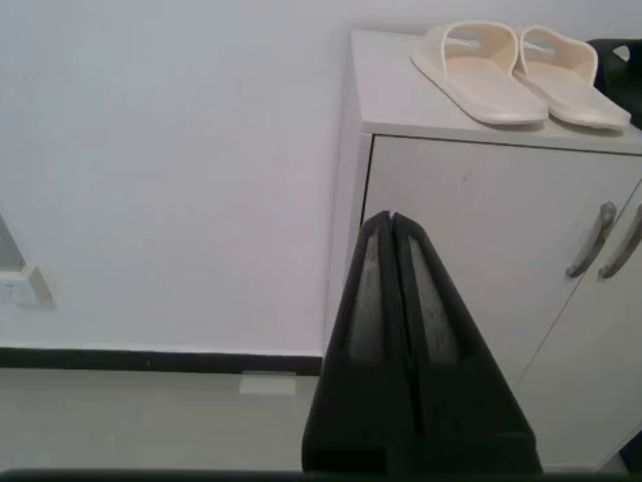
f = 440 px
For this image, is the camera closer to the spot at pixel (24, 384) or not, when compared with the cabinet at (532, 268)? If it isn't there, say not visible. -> no
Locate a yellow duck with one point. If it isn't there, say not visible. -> not visible
